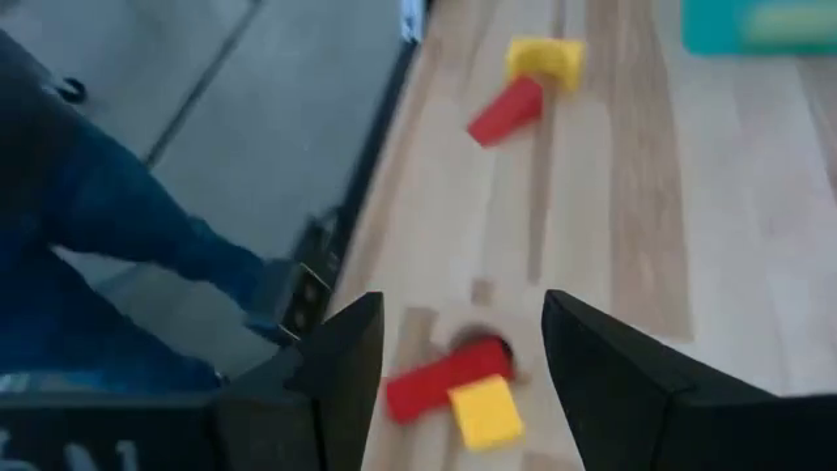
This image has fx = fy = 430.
Moving straight along its axis, the tool tip reaches the level of the red block seen at [416, 391] after 10 centimetres.
You point straight at the yellow cube seen at [489, 420] after moving 2 centimetres right and 11 centimetres down.
For alignment with the red block seen at [416, 391], the direction of travel is left.
